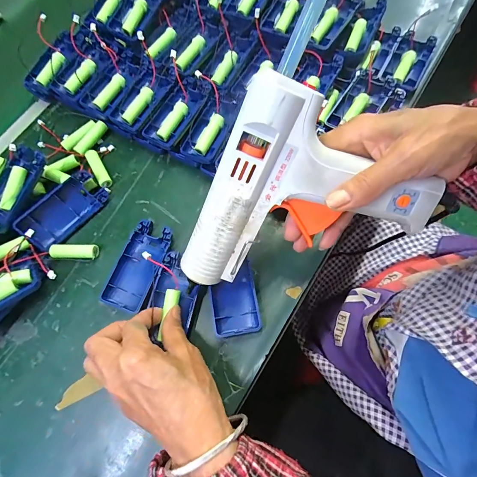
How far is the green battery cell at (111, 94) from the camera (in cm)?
38.9
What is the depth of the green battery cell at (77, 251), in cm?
33.9
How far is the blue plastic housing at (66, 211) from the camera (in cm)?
34.9
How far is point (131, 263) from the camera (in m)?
0.324
